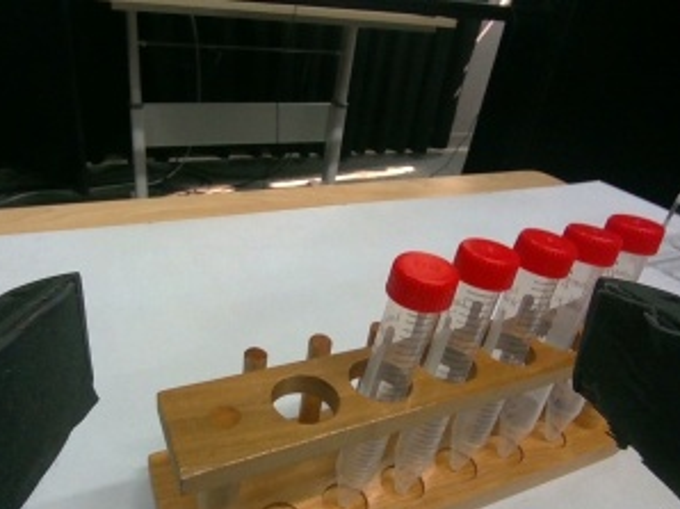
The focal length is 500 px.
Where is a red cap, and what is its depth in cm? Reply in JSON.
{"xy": [425, 279], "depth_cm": 14.0}
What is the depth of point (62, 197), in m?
1.824
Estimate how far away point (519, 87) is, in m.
1.445
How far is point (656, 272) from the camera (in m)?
0.451
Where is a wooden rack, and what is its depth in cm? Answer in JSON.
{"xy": [243, 473], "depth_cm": 14.5}
